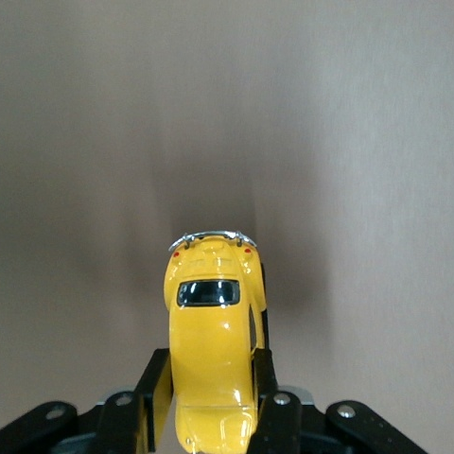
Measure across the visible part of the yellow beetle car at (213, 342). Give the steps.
Actual size ≈ 4.3 cm
Endpoints: (170, 347), (265, 338)
Apparent size = √((265 - 170)² + (347 - 338)²) = 95 px
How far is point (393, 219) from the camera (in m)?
0.185
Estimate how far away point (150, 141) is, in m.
0.198
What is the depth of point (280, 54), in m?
0.181
